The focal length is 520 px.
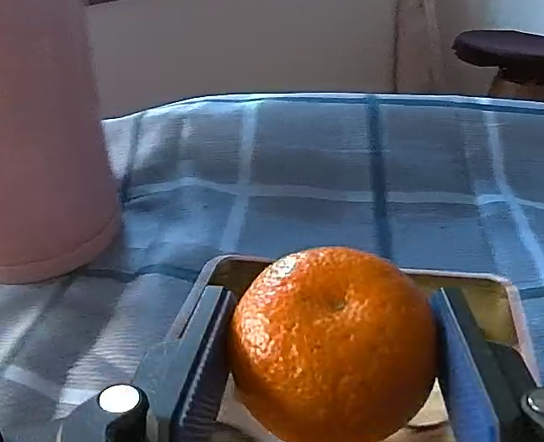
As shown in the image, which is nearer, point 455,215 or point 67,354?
point 67,354

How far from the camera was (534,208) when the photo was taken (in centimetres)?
36.2

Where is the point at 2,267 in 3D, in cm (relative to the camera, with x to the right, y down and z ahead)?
(-18.1, 3.5, 31.3)

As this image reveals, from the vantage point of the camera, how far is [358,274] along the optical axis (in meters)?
0.108

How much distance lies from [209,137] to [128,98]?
0.920 meters

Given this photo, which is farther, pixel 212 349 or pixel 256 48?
pixel 256 48

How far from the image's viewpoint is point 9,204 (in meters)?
0.301

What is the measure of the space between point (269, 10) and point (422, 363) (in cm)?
166.4

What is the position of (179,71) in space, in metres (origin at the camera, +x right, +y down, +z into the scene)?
(-0.261, -0.406, 1.375)

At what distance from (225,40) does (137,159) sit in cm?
115.8

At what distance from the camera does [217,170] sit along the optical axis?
0.410 m

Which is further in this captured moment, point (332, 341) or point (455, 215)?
point (455, 215)

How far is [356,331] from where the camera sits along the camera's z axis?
99 mm

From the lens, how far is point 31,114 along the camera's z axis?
29.2cm

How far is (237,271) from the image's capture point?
0.264 m

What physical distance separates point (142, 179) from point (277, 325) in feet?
1.115

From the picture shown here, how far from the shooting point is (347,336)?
0.324ft
